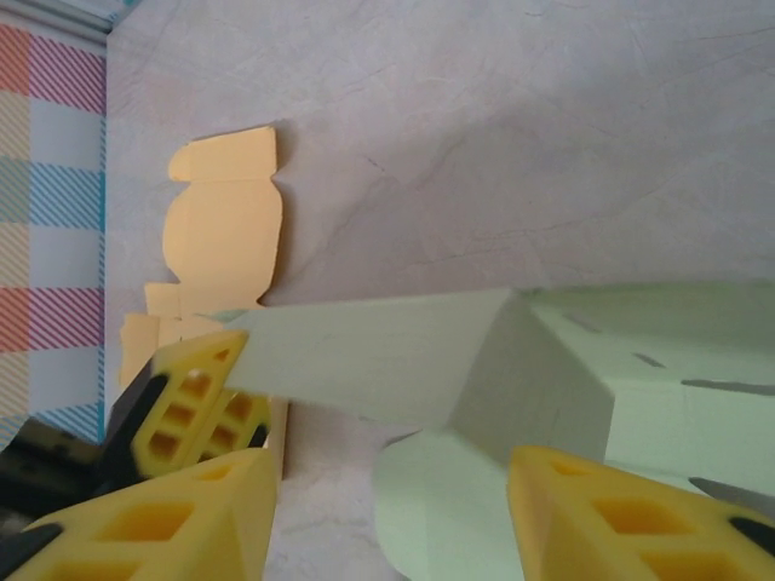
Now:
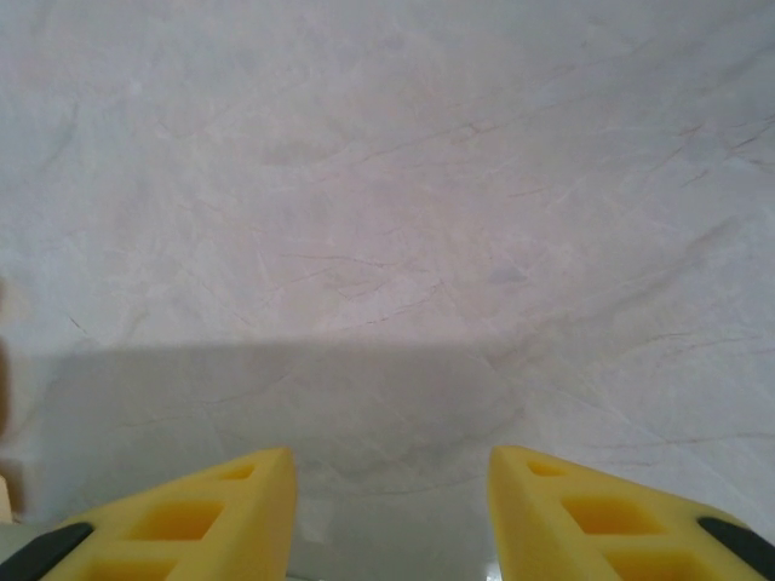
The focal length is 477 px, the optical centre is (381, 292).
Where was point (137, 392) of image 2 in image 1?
[440, 227]
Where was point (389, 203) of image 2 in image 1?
out of view
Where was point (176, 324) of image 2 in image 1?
[501, 149]
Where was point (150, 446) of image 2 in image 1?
[449, 283]
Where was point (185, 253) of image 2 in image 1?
[526, 67]
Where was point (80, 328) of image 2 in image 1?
[378, 167]
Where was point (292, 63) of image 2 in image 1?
out of view
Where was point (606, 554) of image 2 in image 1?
on the gripper
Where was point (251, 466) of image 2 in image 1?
on the gripper
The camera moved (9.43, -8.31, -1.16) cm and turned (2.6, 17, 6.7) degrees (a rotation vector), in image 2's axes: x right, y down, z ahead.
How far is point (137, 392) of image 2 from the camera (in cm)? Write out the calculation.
Same point in image 1: (440, 227)
Lens distortion: small
Without the rotation = (440, 227) rotated by (-2.6, -17, -6.7) degrees = (291, 250)
Parallax in x = 291 − 137 = 154 px
Pixels from centre = 291 − 381 = -90 px
Depth = (focal length × move right − pixels from centre × move ahead) ÷ parallax = (477 × 9.43 − (-90) × (-1.16)) ÷ 154 = (4498.11 − 104.4) ÷ 154 = 4393.71 ÷ 154 = 28.5 cm
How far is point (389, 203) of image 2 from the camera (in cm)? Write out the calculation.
Same point in image 1: out of view, so can't triangulate
Depth ≈ 20.6 cm
